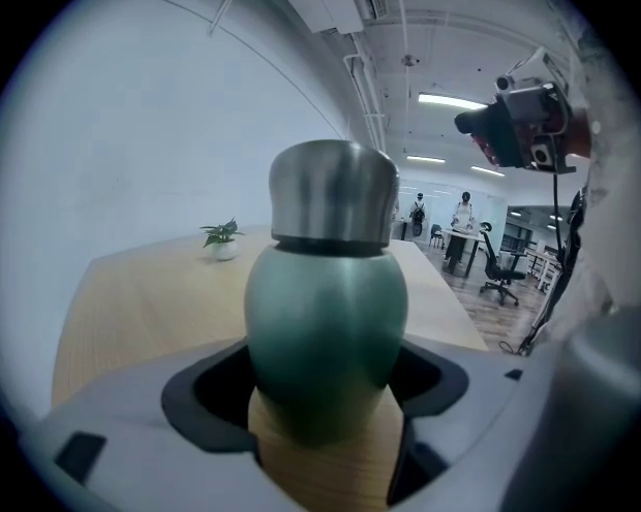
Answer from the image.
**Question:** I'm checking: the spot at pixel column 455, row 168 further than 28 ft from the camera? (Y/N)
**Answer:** N.

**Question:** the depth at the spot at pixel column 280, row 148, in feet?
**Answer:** Approx. 4.3 ft.

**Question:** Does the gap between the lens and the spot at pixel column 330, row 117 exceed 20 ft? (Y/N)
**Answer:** N.

